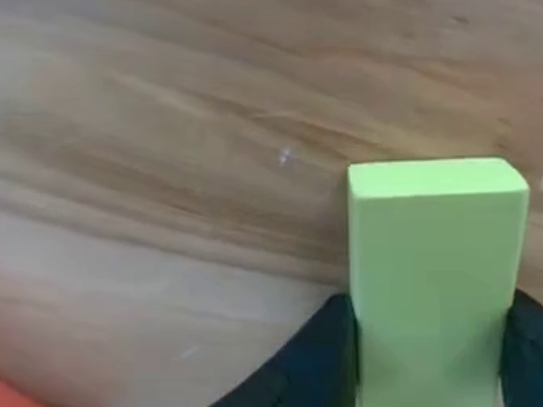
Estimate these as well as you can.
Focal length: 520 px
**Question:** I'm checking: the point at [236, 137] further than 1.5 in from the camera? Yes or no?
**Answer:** Yes

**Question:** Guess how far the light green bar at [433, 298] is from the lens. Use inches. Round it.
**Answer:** 3

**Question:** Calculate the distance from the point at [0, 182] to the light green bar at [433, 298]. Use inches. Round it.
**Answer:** 3

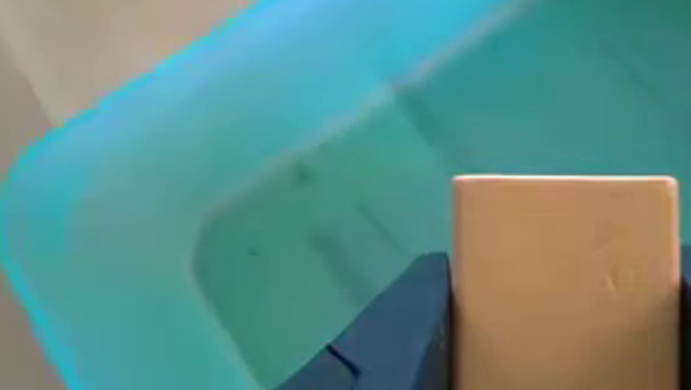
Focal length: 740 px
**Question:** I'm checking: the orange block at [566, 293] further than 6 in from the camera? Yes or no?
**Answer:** No

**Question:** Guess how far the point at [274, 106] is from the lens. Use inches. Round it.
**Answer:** 8

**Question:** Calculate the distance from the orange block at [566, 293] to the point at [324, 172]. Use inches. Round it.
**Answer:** 5

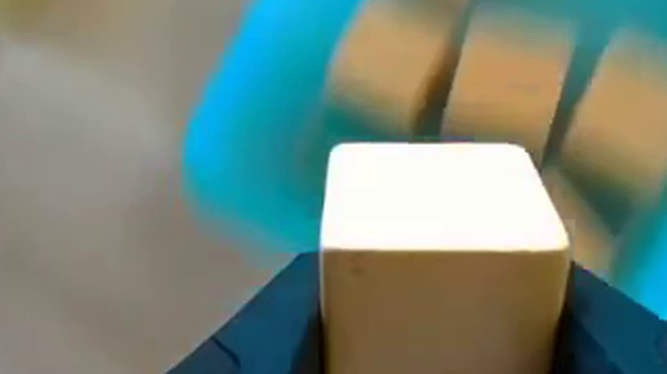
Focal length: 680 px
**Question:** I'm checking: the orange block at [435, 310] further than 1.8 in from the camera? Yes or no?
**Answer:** Yes

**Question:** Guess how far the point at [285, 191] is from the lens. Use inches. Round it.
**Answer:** 9

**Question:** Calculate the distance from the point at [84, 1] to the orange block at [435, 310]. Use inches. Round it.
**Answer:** 9

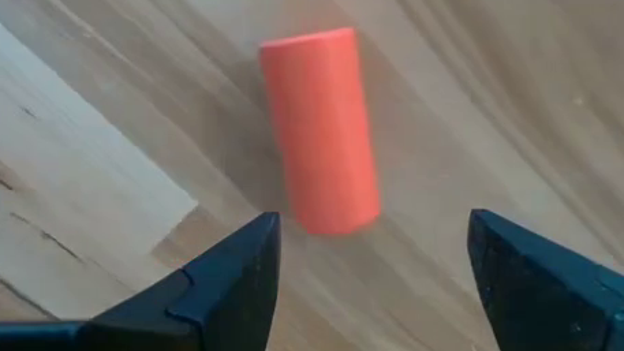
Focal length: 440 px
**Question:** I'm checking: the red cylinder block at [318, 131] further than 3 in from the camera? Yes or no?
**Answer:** Yes

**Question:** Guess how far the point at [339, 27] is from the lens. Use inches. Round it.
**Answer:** 6

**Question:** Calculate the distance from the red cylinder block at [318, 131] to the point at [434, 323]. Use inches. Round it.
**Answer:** 4

